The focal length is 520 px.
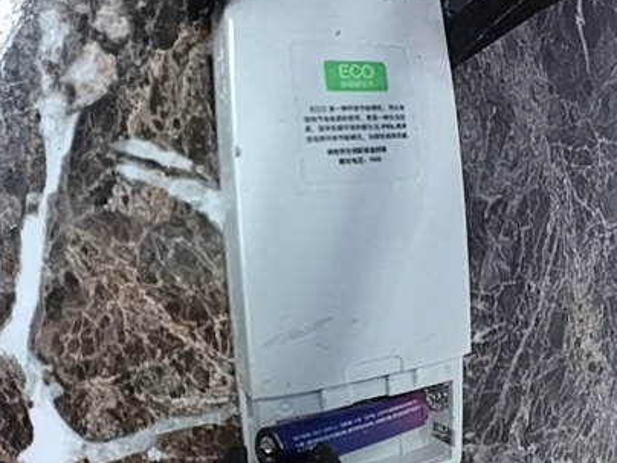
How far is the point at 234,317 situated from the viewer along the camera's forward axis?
10.8cm

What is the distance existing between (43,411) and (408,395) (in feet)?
0.269

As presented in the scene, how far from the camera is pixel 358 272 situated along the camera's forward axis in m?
0.108

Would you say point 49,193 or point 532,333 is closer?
point 49,193

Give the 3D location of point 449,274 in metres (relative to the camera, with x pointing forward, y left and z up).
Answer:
(0.117, -0.032, -0.010)

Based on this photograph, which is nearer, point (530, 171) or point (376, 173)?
point (376, 173)

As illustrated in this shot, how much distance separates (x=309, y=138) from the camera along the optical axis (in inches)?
4.08

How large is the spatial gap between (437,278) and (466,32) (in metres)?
0.059

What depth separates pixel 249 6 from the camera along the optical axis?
9.9cm

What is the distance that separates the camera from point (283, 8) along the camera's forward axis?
0.101 m

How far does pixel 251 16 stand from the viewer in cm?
9.9

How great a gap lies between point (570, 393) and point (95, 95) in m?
0.168

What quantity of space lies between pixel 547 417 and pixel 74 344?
0.143 metres

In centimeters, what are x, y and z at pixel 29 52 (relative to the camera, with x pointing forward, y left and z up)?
(9.9, 6.1, 3.9)

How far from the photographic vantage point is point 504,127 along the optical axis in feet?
0.475

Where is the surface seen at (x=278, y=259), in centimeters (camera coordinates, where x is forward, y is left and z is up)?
(10.2, 0.6, -0.5)

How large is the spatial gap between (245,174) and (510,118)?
0.089 meters

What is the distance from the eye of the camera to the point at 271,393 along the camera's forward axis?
10.2 cm

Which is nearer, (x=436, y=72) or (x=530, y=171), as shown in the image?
(x=436, y=72)

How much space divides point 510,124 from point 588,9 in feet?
0.224

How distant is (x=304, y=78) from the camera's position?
10.3 cm
